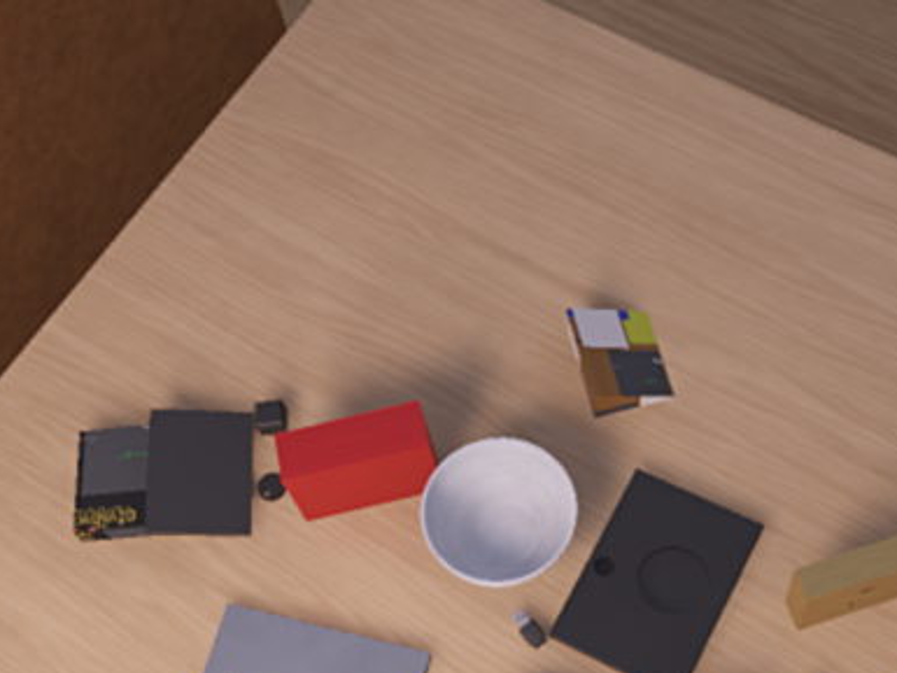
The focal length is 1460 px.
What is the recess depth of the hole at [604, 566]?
Approx. 0.008 meters.
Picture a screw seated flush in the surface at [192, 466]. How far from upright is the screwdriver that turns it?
Approx. 19 deg.
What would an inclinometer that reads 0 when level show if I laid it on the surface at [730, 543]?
Approx. 0 deg.
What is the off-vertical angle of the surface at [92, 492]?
Approx. 90 deg.
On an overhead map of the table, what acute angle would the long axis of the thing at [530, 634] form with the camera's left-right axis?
Approx. 53 deg.
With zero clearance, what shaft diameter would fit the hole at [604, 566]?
Approx. 0.015 meters.
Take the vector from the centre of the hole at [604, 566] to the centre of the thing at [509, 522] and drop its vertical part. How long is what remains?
Approx. 0.078 meters.
